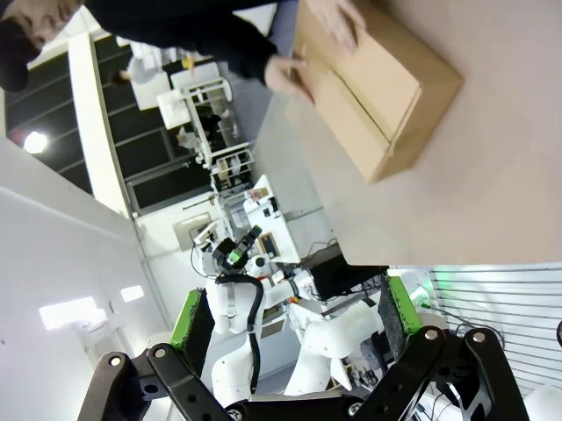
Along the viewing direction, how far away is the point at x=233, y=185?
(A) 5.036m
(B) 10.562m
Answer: A
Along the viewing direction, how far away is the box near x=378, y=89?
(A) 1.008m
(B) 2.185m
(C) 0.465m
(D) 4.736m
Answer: C
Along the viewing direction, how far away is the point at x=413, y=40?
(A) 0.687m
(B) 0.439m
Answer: B
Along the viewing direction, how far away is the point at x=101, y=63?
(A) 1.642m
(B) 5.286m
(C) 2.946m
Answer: B
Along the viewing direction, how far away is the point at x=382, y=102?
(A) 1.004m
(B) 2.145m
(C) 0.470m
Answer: C
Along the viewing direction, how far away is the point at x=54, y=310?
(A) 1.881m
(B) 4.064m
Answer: A
